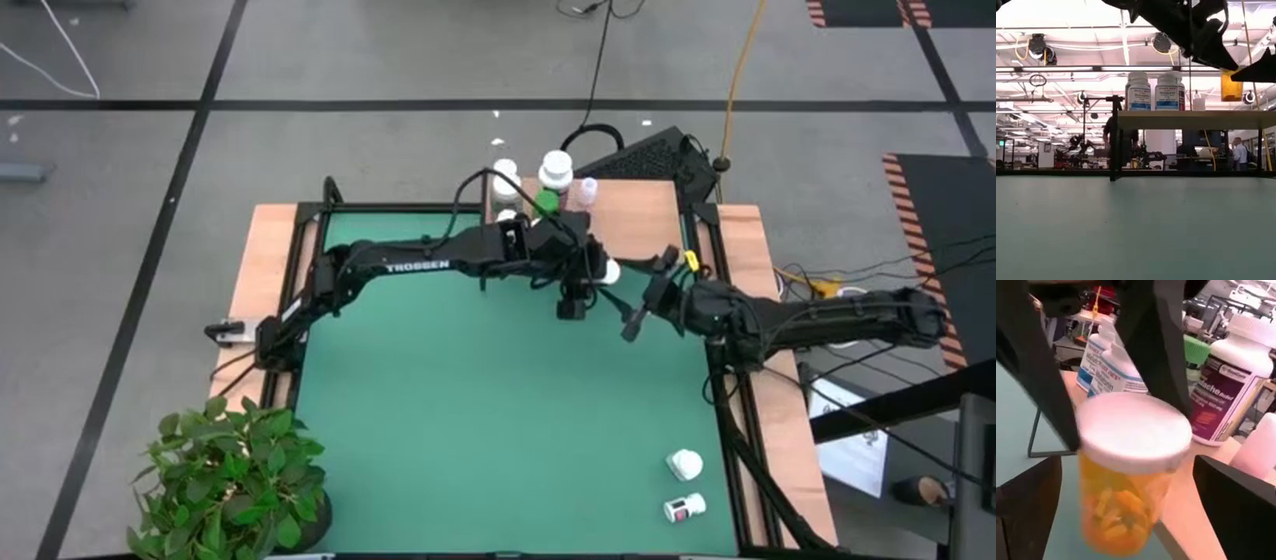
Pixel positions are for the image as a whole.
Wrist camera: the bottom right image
Input: Please tell me the depth of the spot at pixel column 1046, row 475 as seen from the camera. Give it in cm. Digits only.
Output: 8.1
Input: Okay, the spot at pixel column 1026, row 486 versus the orange medicine bottle at column 1124, row 490: which one's closer to the camera?
Output: spot at pixel column 1026, row 486
Input: What depth does the camera see the spot at pixel column 1254, row 388 at? Give it in cm. Digits only.
Output: 26.3
Input: Q: distance between the spot at pixel column 1250, row 546 and the spot at pixel column 1054, row 501? Give it in cm. Digits only.
Output: 6.6
Input: depth check: the spot at pixel column 1094, row 435 vs the spot at pixel column 1113, row 379, which is farther
Output: spot at pixel column 1113, row 379
Input: What's the distance to the spot at pixel column 1054, row 501 from the camera position? Give it in cm. Digits only.
Output: 9.2
